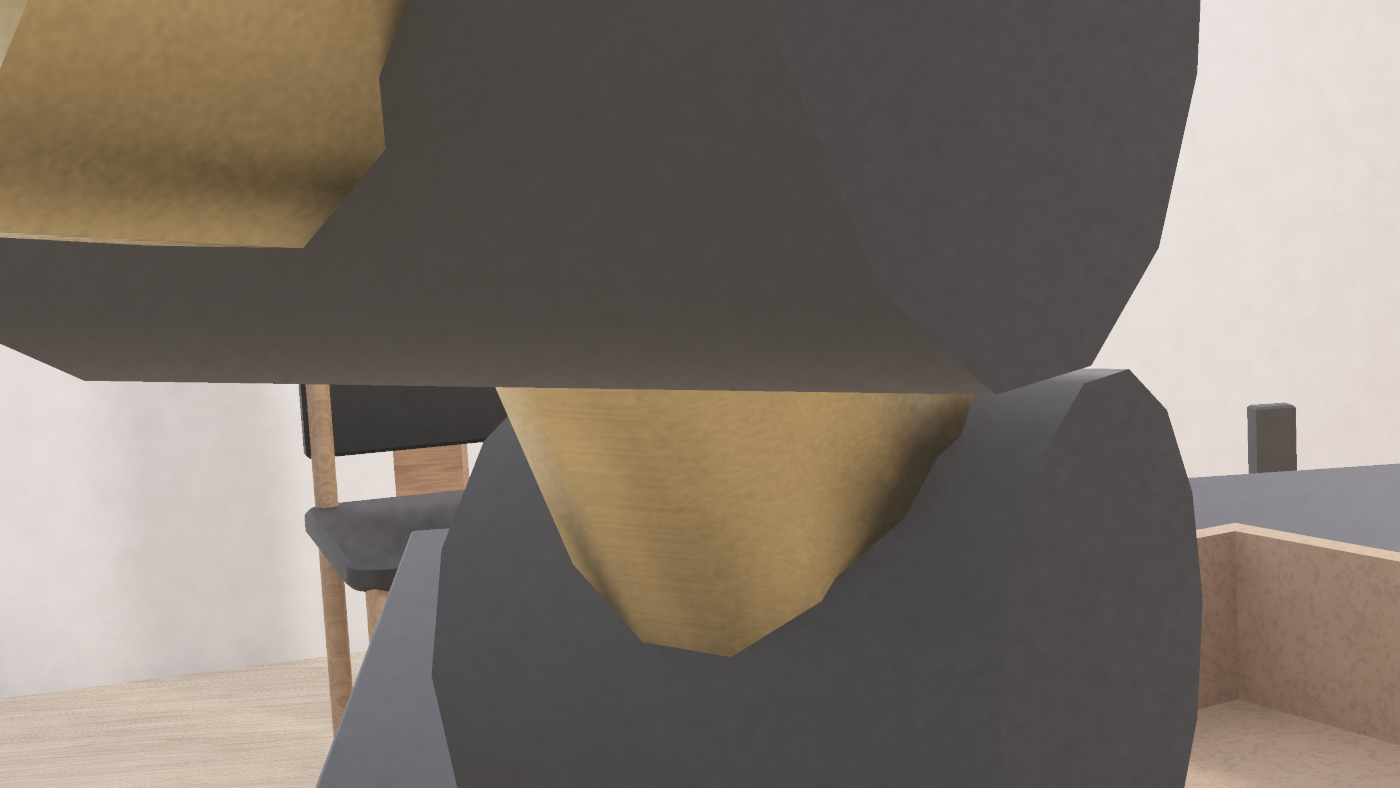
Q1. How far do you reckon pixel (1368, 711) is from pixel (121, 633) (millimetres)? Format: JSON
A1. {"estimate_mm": 2920}

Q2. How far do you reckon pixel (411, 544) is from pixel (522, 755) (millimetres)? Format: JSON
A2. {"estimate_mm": 942}

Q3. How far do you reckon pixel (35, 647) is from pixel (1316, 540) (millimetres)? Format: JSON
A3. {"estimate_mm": 2926}

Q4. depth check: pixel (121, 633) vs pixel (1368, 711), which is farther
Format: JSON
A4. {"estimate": "pixel (121, 633)"}

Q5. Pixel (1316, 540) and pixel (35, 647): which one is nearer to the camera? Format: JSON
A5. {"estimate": "pixel (1316, 540)"}

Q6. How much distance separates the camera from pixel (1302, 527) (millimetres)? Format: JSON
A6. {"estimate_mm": 1169}

